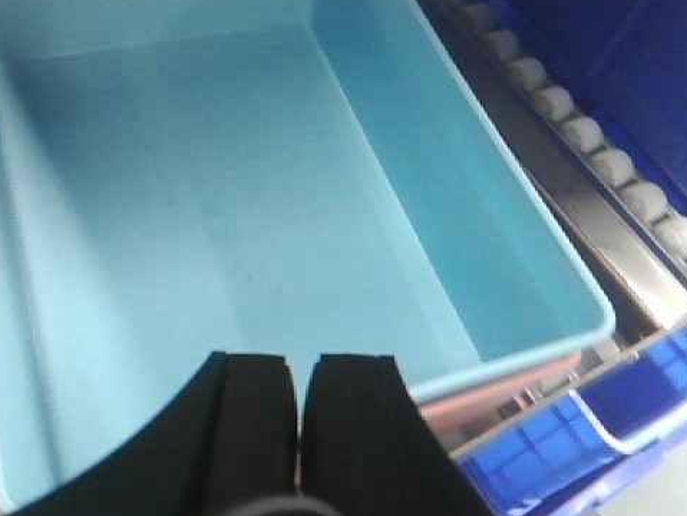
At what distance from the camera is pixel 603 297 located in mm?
313

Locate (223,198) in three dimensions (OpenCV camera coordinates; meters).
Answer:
(-0.072, -0.036, 0.418)

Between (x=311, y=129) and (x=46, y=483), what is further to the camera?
(x=311, y=129)

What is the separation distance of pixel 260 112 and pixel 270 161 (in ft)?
0.129

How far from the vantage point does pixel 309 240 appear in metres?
0.421

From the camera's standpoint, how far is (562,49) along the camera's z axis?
560 mm

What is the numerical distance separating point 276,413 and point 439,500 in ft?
0.090

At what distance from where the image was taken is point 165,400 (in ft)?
1.146

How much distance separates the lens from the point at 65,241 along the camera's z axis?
0.388 meters

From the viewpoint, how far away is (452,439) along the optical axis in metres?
0.367

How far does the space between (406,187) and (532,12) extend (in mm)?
237

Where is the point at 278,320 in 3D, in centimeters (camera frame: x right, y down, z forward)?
(-3.5, 3.4, 38.5)

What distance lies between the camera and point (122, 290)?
0.378 meters

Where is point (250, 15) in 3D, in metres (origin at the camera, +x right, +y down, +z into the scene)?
(-0.064, -0.168, 0.485)

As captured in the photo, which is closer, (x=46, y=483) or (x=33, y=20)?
(x=46, y=483)

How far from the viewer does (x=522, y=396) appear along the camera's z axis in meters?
0.385

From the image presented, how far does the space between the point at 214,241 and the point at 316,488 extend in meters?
0.330

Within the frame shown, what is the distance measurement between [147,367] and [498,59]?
366 millimetres

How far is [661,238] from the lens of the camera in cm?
50.5
